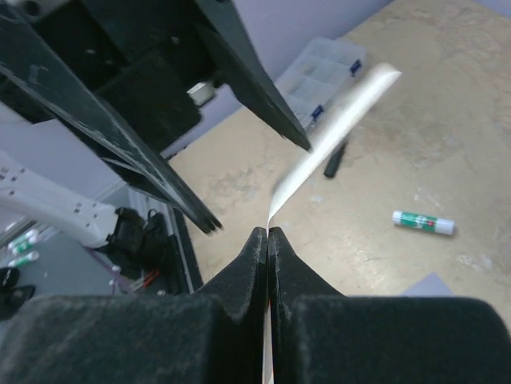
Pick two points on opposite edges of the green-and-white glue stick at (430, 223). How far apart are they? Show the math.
True span: about 8.0 cm
Edge pixels: (393, 217), (453, 228)
Span in pixels = sqrt((453 - 393)^2 + (228 - 217)^2) = 61 px
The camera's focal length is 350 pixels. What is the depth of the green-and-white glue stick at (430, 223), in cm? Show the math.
Depth = focal length * true span / span in pixels = 350 * 8.0 / 61 = 45.9 cm
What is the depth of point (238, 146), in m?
0.749
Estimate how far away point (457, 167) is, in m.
0.517
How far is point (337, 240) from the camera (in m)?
0.547
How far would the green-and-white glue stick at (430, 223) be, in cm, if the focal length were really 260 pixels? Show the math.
Depth = focal length * true span / span in pixels = 260 * 8.0 / 61 = 34.1 cm
